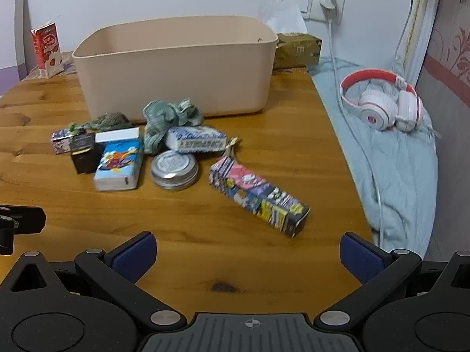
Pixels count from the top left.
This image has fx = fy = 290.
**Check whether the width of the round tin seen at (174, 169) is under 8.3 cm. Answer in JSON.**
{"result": true}

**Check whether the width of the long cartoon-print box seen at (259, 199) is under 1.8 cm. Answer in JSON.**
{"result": false}

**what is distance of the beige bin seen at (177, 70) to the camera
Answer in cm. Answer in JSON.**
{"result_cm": 34.0}

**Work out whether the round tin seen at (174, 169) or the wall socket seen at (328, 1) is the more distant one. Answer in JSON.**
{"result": "wall socket"}

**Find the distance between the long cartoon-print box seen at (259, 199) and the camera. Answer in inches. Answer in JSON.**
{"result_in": 10.7}

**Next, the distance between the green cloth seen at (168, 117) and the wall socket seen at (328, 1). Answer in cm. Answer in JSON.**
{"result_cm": 50.6}

